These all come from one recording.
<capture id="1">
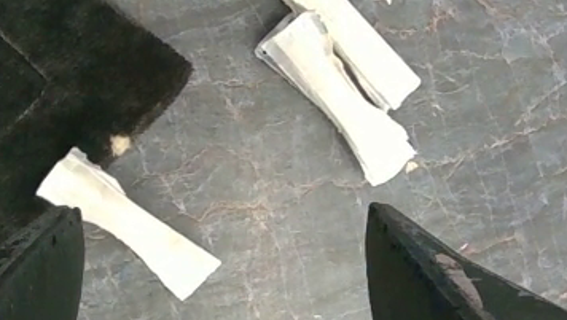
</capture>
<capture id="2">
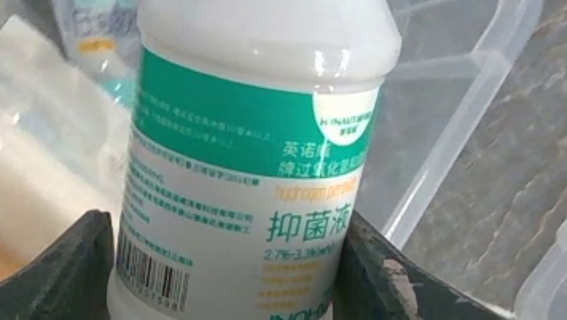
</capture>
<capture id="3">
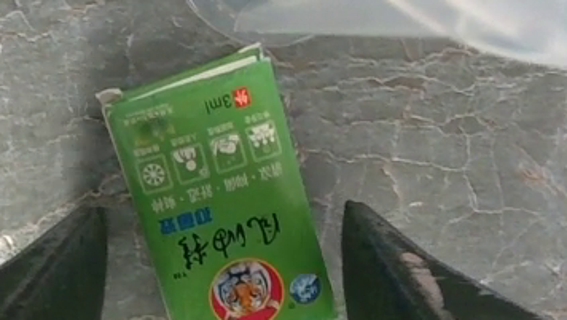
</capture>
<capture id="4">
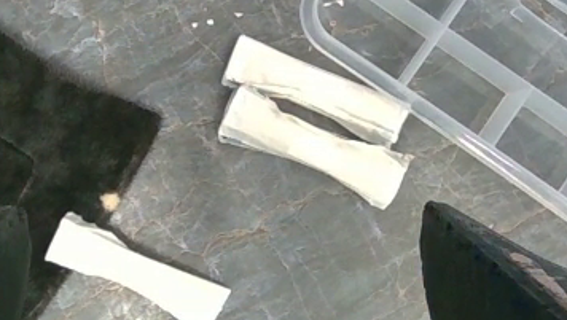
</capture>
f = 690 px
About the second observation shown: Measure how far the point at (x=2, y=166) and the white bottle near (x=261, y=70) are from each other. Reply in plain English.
I'd say 0.138 metres.
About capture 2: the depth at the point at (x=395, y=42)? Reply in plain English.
Looks like 0.114 metres.
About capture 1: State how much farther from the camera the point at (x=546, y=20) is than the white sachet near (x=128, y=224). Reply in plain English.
by 0.068 metres
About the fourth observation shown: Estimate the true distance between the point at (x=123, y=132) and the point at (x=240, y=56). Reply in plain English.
It comes to 0.063 metres.
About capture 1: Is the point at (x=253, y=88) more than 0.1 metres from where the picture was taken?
Yes
